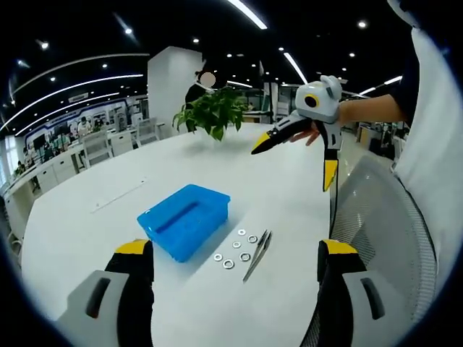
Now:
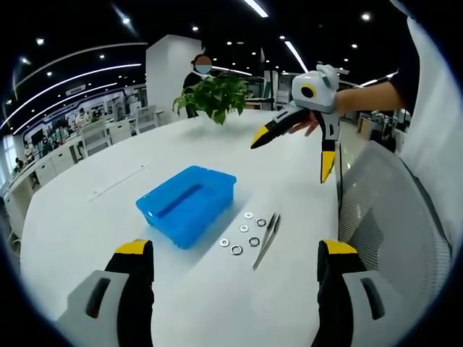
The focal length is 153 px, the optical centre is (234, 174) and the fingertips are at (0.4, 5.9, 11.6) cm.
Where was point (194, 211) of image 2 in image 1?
[191, 227]
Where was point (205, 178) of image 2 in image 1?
[201, 196]
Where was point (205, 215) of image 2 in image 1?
[201, 231]
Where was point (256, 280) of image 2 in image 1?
[248, 291]
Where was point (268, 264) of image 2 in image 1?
[259, 276]
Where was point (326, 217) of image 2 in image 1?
[318, 233]
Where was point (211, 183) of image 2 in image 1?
[207, 202]
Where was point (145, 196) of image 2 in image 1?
[145, 213]
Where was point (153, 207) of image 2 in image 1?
[152, 222]
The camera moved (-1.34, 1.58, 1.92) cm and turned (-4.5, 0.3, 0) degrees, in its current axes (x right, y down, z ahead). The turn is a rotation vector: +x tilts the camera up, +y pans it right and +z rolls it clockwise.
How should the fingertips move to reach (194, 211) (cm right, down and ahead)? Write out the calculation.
Match in image 1: (191, 227)
Lens distortion: small
Without the rotation = (191, 227) rotated by (4.5, -0.3, 0) degrees = (191, 214)
Parallax in x = 191 - 194 = -3 px, too small to triangulate
Estimated depth ~ 28.8 cm
Right of the camera ~ -7.8 cm
Down from the camera ~ 7.3 cm
From the fingertips = (right, down, depth) - fingertips = (-7.8, 7.3, 28.8) - (0.4, 5.9, 11.6) = (-8.2, 1.4, 17.2) cm
Between the fingers? no
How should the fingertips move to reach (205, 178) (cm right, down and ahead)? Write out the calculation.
Match in image 1: (201, 196)
Lens distortion: small
Without the rotation = (201, 196) rotated by (4.5, -0.3, 0) degrees = (200, 184)
Parallax in y = 184 - 178 = 6 px, too small to triangulate
Estimated depth ~ 34.4 cm
Right of the camera ~ -6.7 cm
Down from the camera ~ 0.8 cm
From the fingertips = (right, down, depth) - fingertips = (-6.7, 0.8, 34.4) - (0.4, 5.9, 11.6) = (-7.1, -5.1, 22.8) cm
Between the fingers? no
